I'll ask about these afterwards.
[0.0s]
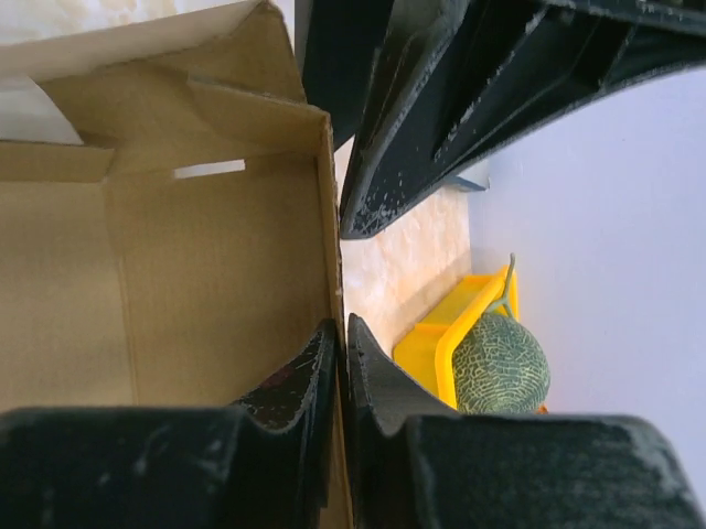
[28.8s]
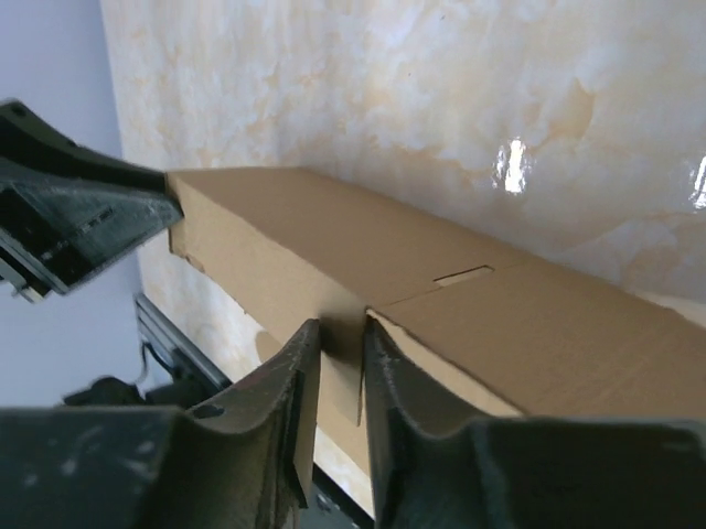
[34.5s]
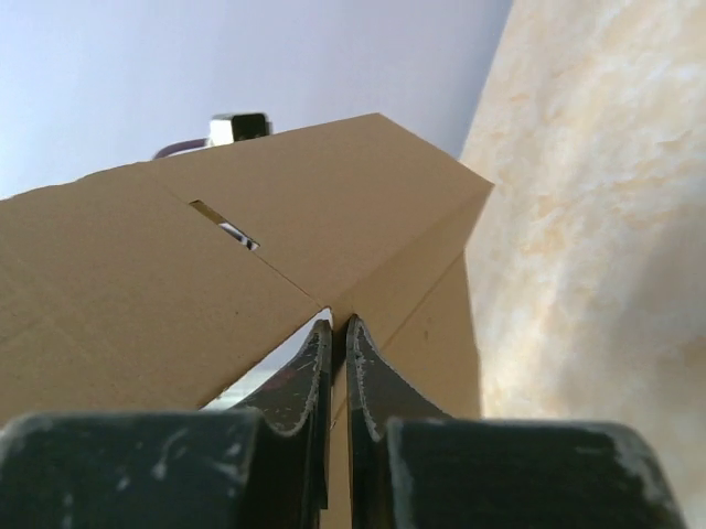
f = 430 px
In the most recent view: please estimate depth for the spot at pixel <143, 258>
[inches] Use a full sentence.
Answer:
From where the picture was taken, the spot at pixel <143, 258> is about 4.9 inches away.
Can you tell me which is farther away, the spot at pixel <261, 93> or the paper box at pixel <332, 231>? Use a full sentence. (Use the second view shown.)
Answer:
Seen from the camera, of the spot at pixel <261, 93> and the paper box at pixel <332, 231> the further one is the spot at pixel <261, 93>.
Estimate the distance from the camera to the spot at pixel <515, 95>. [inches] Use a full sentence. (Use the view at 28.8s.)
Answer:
Relative to the camera, the spot at pixel <515, 95> sits at a depth of 6.7 inches.
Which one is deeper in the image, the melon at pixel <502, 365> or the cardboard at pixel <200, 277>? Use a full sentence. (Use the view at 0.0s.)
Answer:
Between the cardboard at pixel <200, 277> and the melon at pixel <502, 365>, the greater distance from the camera belongs to the melon.
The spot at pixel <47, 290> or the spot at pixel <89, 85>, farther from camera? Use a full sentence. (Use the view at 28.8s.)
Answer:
Of the spot at pixel <47, 290> and the spot at pixel <89, 85>, the more distant from the viewpoint is the spot at pixel <89, 85>.
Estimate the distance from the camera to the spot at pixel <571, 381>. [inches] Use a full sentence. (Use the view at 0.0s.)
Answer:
The distance from the camera to the spot at pixel <571, 381> is 22.6 inches.
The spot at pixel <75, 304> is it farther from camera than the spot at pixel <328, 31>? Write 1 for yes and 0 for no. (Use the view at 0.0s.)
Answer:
1
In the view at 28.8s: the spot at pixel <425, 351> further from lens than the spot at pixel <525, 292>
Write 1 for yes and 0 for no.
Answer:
0
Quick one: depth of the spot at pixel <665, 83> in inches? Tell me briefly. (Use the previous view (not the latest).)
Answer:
The depth of the spot at pixel <665, 83> is 5.2 inches.
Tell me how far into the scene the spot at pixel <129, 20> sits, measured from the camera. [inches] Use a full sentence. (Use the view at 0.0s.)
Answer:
In camera coordinates, the spot at pixel <129, 20> has a depth of 7.9 inches.
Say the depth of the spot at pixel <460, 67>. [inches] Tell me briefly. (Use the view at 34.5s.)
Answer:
The spot at pixel <460, 67> sits 30.2 inches from the camera.
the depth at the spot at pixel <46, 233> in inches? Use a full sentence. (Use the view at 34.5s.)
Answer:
From the look of it, the spot at pixel <46, 233> is 4.7 inches from the camera.
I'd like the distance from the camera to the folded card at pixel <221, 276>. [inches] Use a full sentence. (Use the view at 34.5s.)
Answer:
From the look of it, the folded card at pixel <221, 276> is 5.1 inches from the camera.
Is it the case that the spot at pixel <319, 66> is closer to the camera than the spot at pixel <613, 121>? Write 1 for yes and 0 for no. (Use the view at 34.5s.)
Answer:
0
